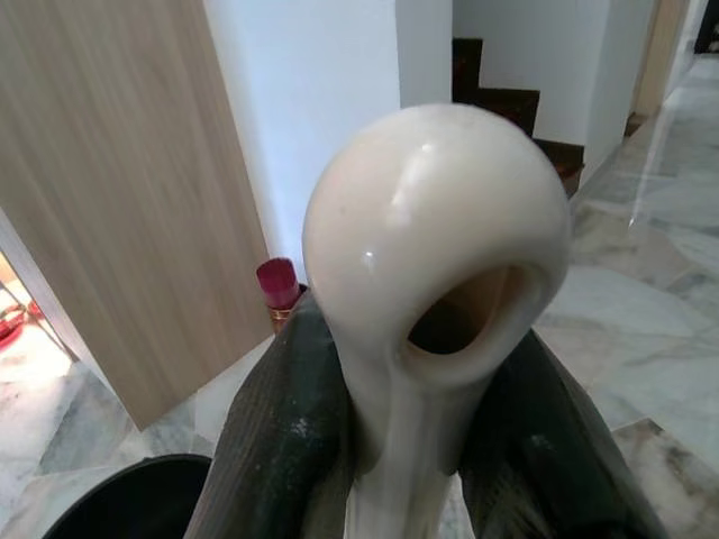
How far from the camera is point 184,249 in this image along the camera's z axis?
1.005 metres

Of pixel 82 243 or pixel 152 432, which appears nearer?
pixel 82 243

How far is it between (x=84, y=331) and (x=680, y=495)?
117.3cm

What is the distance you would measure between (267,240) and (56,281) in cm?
46.9

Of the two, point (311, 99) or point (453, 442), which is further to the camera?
point (311, 99)

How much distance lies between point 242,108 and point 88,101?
28.6 cm

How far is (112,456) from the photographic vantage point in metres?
1.017

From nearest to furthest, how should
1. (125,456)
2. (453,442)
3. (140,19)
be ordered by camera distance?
(453,442)
(140,19)
(125,456)

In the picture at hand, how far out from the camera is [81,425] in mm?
1100

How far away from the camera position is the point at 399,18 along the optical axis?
0.660 metres

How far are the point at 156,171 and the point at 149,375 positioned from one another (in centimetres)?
46.1

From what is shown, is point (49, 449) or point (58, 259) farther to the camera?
point (49, 449)

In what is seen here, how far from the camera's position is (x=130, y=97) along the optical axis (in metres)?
0.841

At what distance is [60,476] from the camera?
3.249 ft

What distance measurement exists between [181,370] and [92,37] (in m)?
0.715

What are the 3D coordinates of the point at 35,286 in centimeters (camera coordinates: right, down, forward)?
(-71.8, 4.1, 100.4)

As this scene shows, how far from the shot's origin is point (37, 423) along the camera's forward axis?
1118mm

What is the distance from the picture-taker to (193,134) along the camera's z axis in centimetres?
94.3

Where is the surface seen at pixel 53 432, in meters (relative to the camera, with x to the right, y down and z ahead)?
(-0.736, 0.394, 1.090)

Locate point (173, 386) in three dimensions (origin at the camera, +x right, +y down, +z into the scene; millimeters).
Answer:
(-450, 285, 1093)

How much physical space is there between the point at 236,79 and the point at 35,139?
1.241 feet

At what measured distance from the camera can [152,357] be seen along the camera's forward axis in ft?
3.353

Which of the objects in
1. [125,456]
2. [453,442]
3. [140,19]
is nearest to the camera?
[453,442]
